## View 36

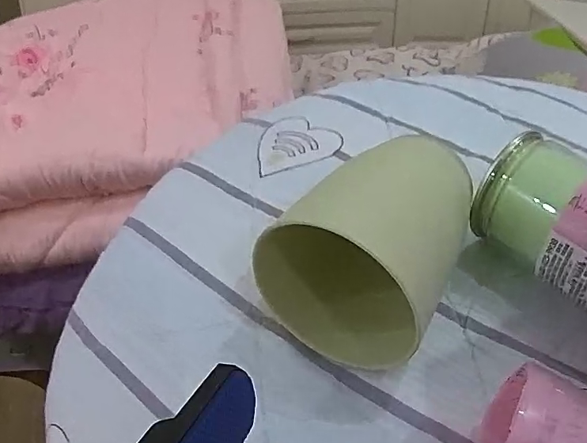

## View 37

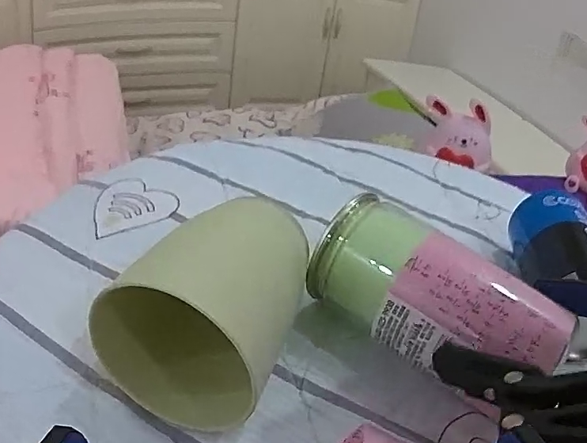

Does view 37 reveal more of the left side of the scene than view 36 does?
no
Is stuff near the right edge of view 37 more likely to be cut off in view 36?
yes
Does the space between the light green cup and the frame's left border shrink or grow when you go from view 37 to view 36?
grow
